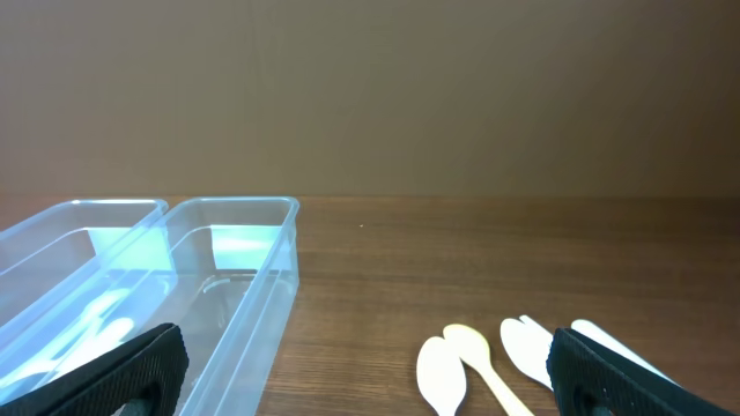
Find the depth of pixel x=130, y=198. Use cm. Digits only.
68.4
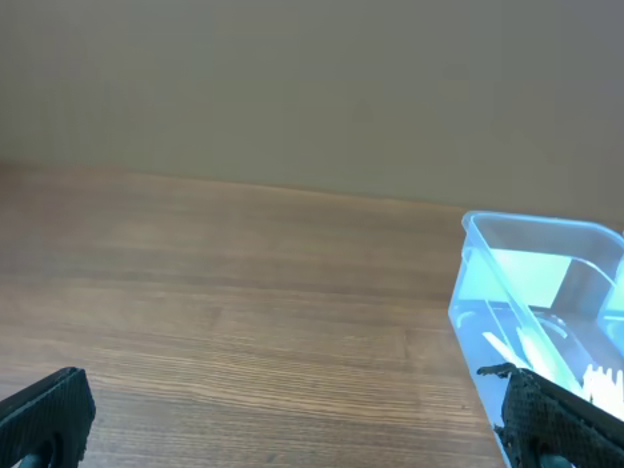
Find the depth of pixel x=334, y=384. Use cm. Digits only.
32.0
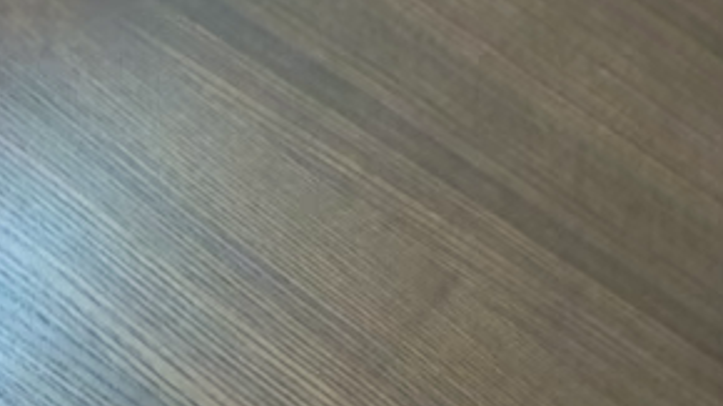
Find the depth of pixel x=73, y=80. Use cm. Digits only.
30.4
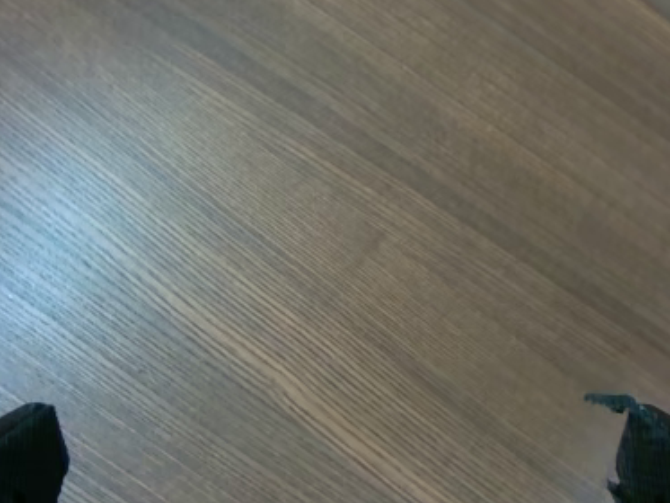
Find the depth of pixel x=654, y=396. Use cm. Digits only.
31.2
